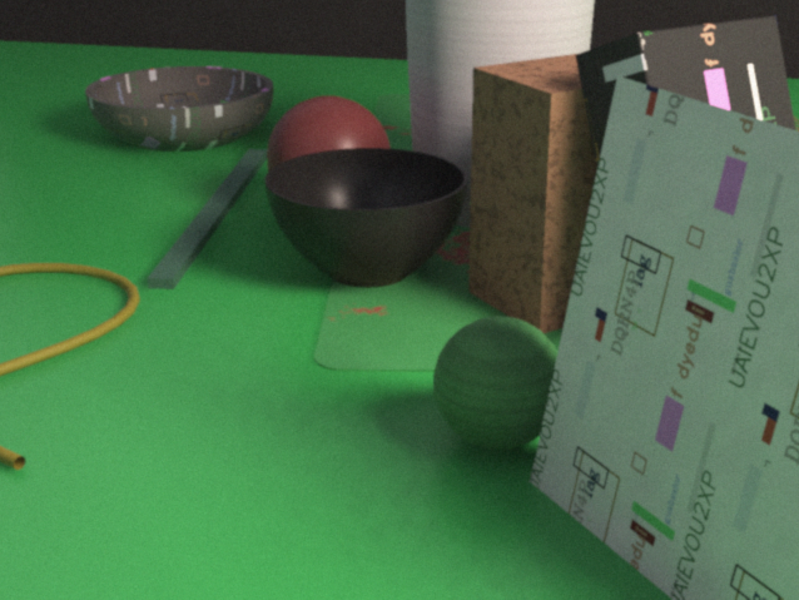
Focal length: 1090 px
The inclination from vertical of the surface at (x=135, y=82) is 8°.
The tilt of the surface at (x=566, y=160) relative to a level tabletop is 90°.
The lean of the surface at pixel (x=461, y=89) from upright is 2°.
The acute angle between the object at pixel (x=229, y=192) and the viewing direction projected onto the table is 6°.
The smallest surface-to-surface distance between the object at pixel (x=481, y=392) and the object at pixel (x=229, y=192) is 0.148 m.
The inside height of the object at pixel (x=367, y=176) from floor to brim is 0.038 m.
